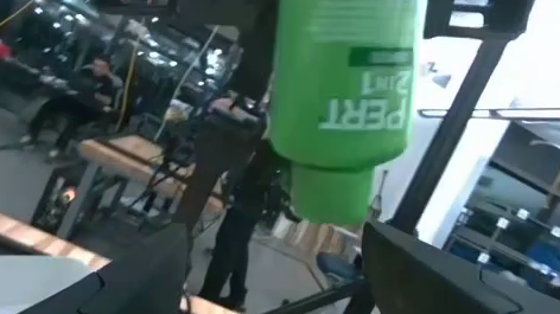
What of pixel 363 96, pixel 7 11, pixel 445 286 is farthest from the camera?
pixel 7 11

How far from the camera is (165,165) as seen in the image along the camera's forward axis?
6.778 feet

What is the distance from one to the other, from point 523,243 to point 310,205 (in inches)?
223.18

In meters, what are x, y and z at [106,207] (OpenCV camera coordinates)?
(-1.375, 0.403, 2.911)

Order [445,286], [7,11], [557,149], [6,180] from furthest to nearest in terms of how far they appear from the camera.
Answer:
[557,149]
[7,11]
[6,180]
[445,286]

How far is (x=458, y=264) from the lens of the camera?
0.263 feet

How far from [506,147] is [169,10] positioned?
17.897 ft

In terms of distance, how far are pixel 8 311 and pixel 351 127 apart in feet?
2.019

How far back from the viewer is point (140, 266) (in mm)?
74

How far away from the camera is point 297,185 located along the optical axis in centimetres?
11.2

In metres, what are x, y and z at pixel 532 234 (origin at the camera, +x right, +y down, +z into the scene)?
(3.013, 0.931, 4.857)

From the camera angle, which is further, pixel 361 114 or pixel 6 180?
pixel 6 180

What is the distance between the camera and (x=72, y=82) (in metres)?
4.070

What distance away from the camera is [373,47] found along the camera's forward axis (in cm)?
9.6

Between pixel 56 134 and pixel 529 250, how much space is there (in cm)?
576.0

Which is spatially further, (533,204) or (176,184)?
(533,204)

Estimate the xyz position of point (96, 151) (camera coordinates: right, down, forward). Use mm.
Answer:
(-926, -30, 1861)

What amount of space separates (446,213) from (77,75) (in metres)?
4.598

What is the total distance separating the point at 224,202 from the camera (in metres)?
2.178

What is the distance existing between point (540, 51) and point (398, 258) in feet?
14.050

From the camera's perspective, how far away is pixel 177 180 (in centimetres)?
194.3

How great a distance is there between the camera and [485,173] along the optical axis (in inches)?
192.64
